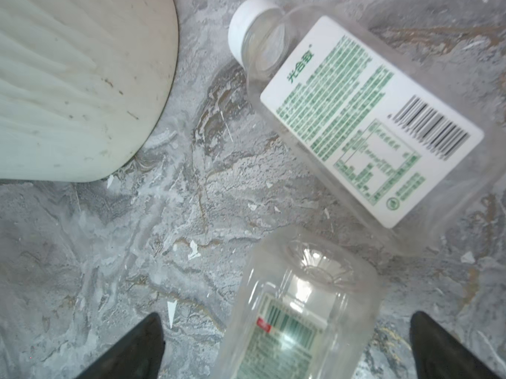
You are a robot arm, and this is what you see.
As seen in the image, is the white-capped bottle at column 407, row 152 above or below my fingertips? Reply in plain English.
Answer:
In the image, the white-capped bottle at column 407, row 152 is above the fingertips.
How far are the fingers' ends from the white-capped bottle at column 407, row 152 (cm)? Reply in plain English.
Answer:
Approximately 8.4 centimeters.
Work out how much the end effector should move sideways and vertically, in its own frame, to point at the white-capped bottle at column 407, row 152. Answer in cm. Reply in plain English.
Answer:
Move the gripper 5.5 centimeters right and 5.1 centimeters up.
